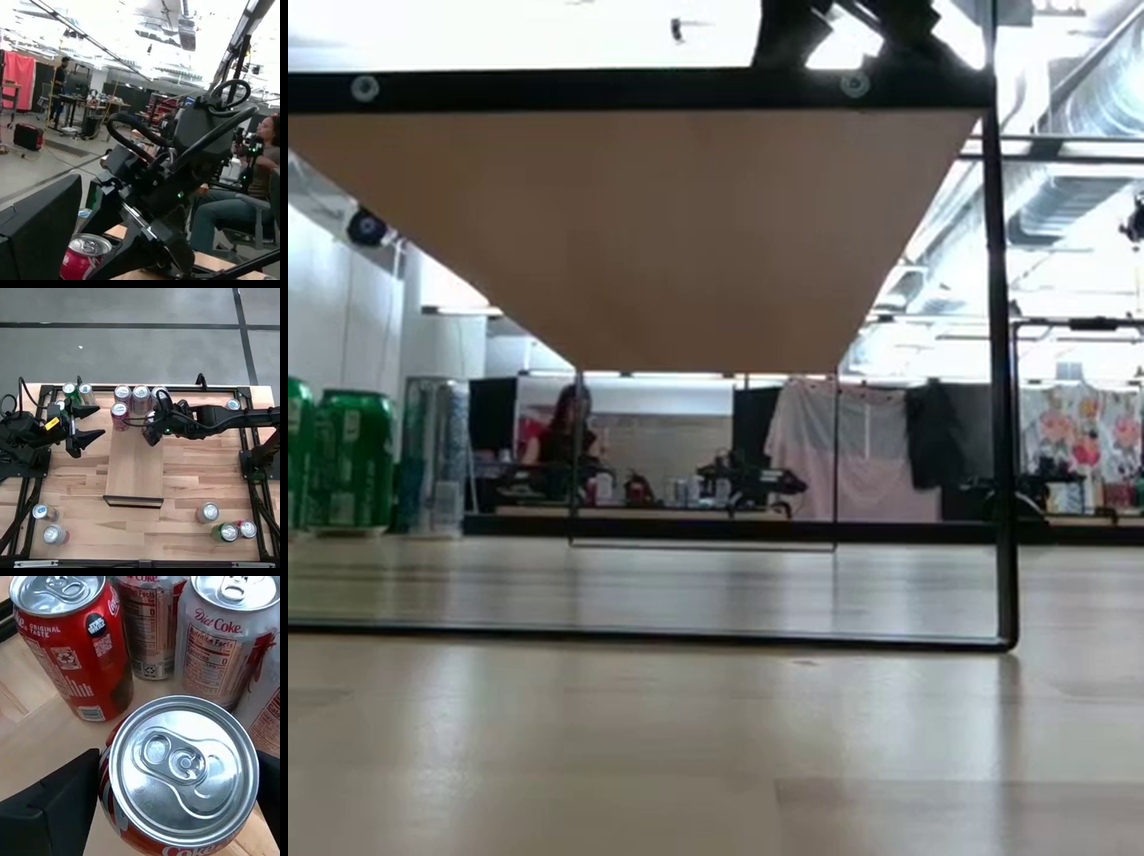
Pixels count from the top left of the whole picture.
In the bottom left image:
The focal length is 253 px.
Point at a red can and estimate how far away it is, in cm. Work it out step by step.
Pixel: (175, 773)
Endpoints: (100, 775), (258, 775)
Apparent span = 258 - 100 = 158 px
Real span: about 5.6 cm
Distance from the camera = focal length * real span / apparent span = 253 * 5.6 / 158 = 9.0 cm
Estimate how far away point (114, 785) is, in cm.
8.4
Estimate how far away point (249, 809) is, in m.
0.084
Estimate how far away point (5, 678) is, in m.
0.442
